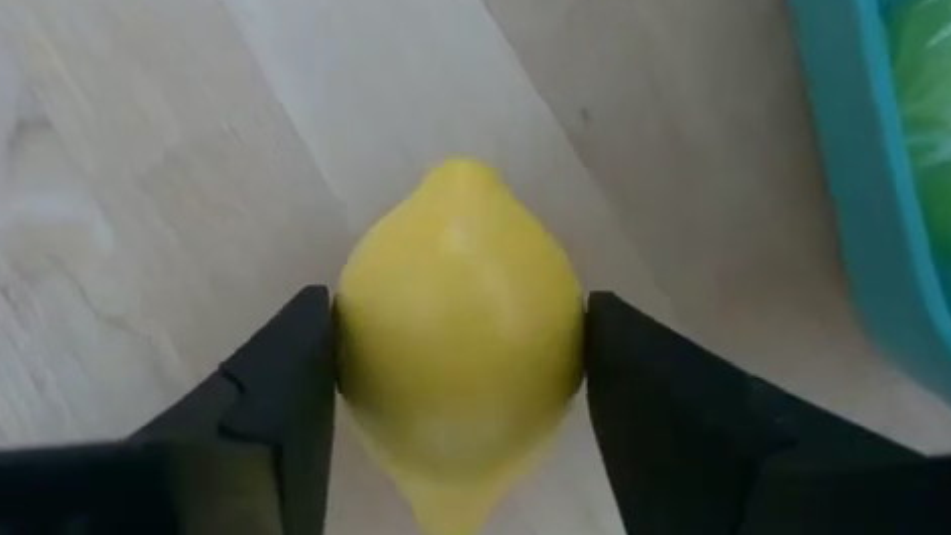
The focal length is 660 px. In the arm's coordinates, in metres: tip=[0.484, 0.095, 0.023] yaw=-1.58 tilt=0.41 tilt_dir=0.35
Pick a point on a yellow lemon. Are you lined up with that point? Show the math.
Yellow lemon: at (463, 340)
Where the gripper would land: (478, 328)
Error right in the image ≈ 0.000 m
Error up in the image ≈ 0.001 m
Image right, in the arm's axes = (cos(yaw), sin(yaw)) = (cos(-1.58), sin(-1.58)) = (-0.009, -1.000)
Image up, in the arm's axes = (-sin(yaw), cos(yaw)) = (1.000, -0.009)
Move = error right × image right + error up × image up = 0.000 × (-0.009, -1.000) + 0.001 × (1.000, -0.009) = (0.001, 0.000) m
Goal = tip + move = (0.484, 0.095) + (0.001, 0.000) = (0.485, 0.095) m
Distance to move = √(0.001² + 0.000²) = 0.001 m
Lined up (within 0.02 m)? 0.001 < 0.02, so yes
